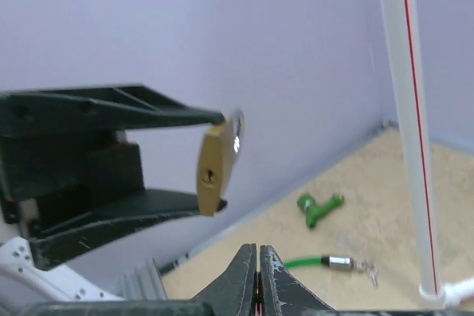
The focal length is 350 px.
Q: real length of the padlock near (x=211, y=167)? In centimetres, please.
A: It comes to about 6.7 centimetres.
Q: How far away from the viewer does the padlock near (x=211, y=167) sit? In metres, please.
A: Roughly 0.214 metres from the viewpoint.
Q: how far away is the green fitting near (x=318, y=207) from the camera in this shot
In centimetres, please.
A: 75.1 centimetres.
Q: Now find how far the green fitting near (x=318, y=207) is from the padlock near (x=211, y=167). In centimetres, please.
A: Roughly 56.0 centimetres in a straight line.
